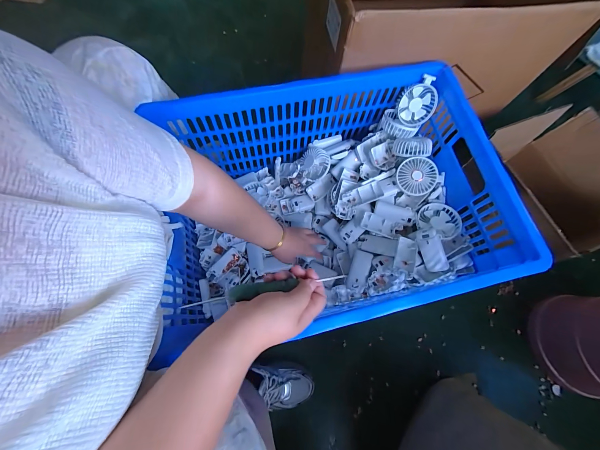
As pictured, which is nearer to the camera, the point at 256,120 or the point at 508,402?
the point at 256,120

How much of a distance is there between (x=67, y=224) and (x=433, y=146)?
665mm

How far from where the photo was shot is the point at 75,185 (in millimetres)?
213

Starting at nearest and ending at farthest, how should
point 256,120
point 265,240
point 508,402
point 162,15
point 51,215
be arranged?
point 51,215
point 265,240
point 256,120
point 508,402
point 162,15

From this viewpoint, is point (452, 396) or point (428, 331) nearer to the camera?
point (452, 396)

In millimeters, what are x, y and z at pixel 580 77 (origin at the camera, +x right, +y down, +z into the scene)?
(909, -478, 845)

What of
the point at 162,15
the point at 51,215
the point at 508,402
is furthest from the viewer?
the point at 162,15

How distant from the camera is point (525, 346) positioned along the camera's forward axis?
0.708m

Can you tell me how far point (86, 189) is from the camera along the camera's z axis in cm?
22.2

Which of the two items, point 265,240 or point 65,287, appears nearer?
point 65,287

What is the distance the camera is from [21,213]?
0.175 m

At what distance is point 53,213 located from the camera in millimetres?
190

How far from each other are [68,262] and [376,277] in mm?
527

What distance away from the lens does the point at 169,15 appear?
1050 mm

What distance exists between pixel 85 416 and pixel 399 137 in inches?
26.45

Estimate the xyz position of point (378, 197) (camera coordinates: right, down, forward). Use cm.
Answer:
(18.3, -6.4, 60.4)

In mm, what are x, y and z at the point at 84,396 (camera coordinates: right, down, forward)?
(-164, 131, 199)

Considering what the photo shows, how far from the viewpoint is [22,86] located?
0.584 ft

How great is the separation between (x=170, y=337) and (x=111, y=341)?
0.710 ft

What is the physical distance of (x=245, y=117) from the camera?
1.845ft

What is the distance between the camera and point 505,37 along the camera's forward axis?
530 mm

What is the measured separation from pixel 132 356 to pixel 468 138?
0.641 m

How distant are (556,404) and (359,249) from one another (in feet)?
2.040
